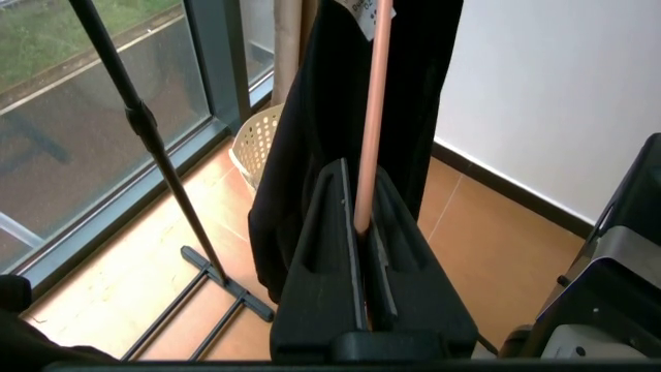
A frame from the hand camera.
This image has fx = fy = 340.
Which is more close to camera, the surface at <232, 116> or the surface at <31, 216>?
Of the surface at <232, 116> and the surface at <31, 216>, nearest the camera position is the surface at <31, 216>.

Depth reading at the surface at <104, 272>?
The distance between the lens and the surface at <104, 272> is 116.4 cm.

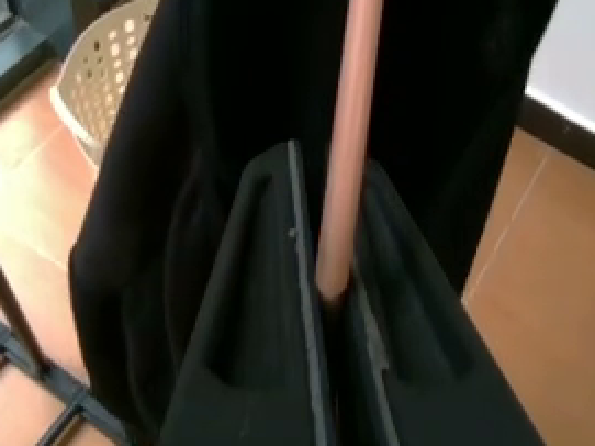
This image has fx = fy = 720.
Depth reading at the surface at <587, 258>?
The distance between the lens and the surface at <587, 258> is 143.7 cm.

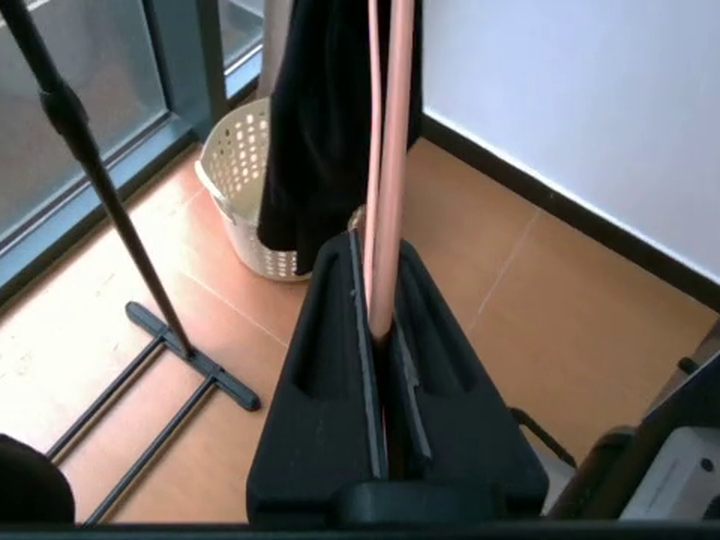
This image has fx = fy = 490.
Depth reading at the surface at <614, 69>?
The distance between the lens and the surface at <614, 69> is 116.6 cm.

